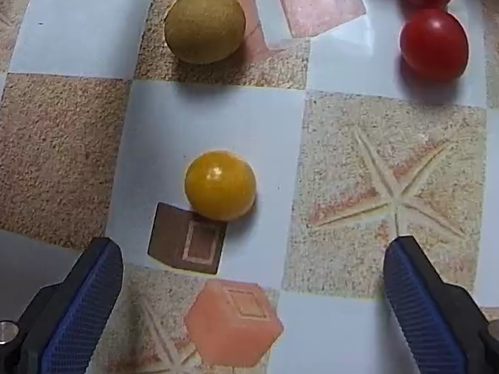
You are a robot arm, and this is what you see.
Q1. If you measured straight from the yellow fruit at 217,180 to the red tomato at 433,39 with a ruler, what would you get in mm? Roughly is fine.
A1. 78 mm

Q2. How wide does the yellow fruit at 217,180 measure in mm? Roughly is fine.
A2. 21 mm

